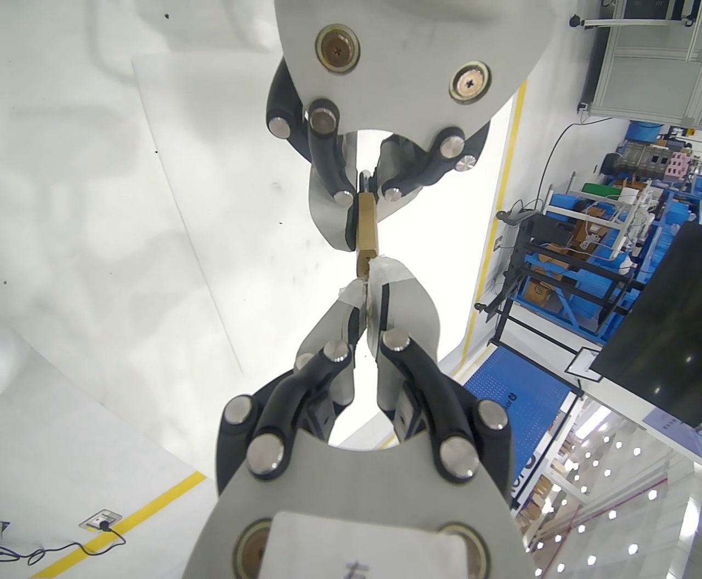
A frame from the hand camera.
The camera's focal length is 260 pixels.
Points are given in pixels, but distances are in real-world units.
est. distance the spot at pixel [599, 168] to the spot at pixel [169, 510] ... 6.19 meters
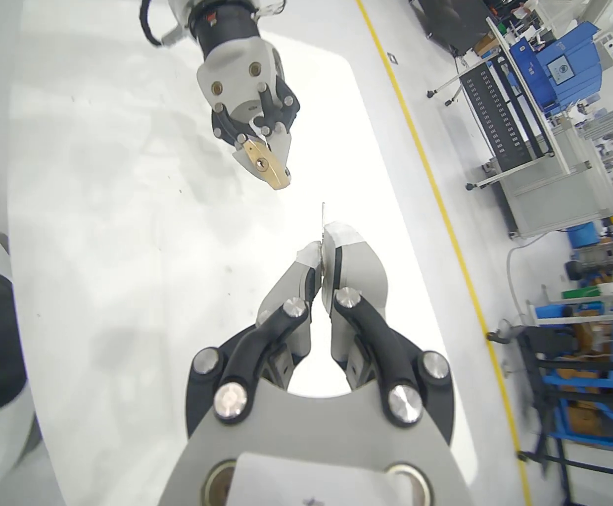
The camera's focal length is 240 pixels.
est. distance the spot at pixel [555, 351] to the spot at pixel [370, 34] ... 3.34 meters
